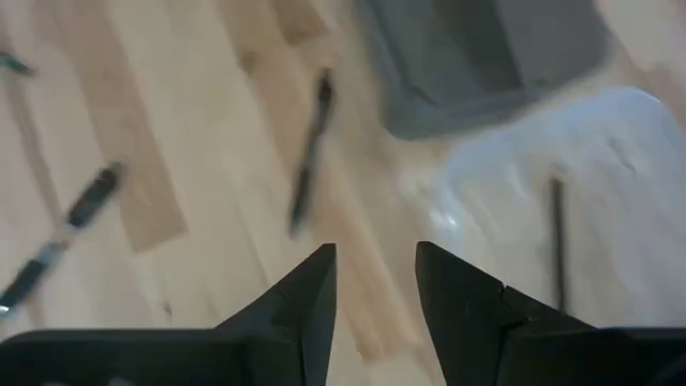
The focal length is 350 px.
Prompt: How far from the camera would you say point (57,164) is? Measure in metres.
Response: 0.283

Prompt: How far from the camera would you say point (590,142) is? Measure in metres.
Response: 0.279

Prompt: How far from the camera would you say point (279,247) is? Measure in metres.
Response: 0.268

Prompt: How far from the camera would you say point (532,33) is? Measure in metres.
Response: 0.294

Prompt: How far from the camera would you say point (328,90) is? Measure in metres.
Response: 0.290

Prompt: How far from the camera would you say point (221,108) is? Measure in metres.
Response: 0.289

